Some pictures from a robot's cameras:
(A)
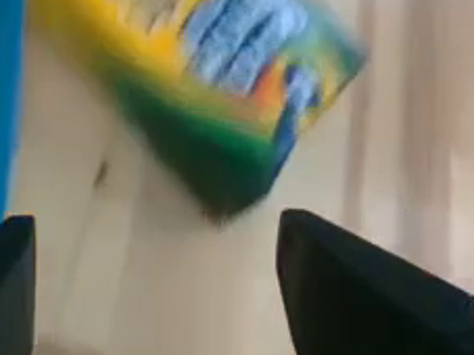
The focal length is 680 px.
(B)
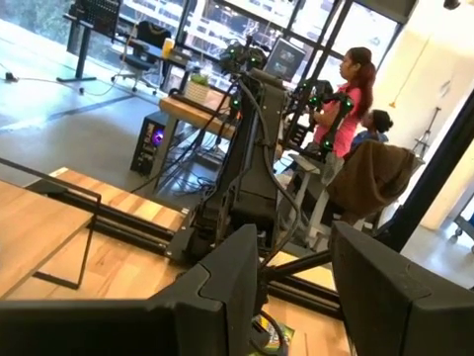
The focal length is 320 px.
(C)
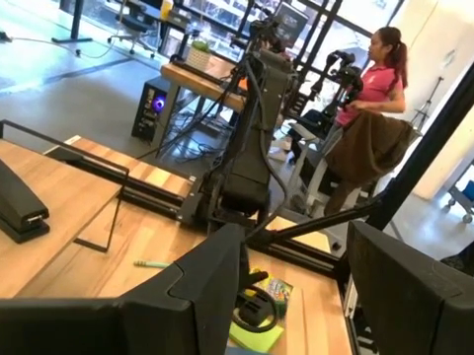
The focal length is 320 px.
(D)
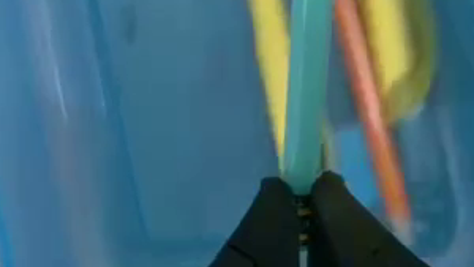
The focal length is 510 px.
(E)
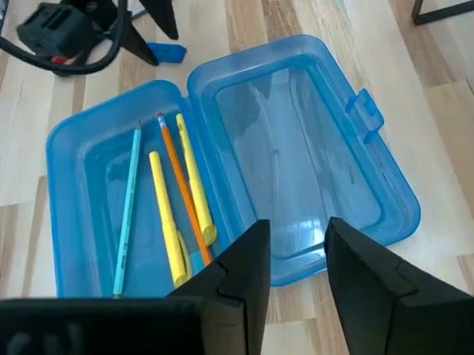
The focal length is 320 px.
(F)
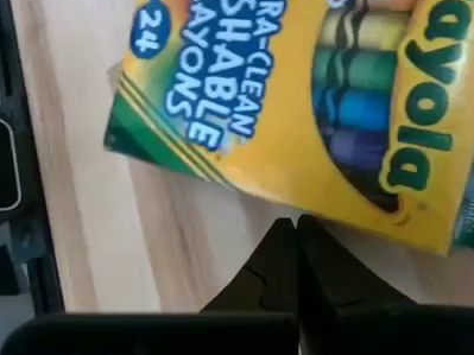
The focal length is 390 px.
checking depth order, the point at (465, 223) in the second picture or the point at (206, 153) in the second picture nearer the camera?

point at (206, 153) in the second picture

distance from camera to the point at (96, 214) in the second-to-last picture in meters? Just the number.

0.314

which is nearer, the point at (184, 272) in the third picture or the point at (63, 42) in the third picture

point at (184, 272) in the third picture

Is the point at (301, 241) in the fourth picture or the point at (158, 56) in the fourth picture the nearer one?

point at (301, 241) in the fourth picture

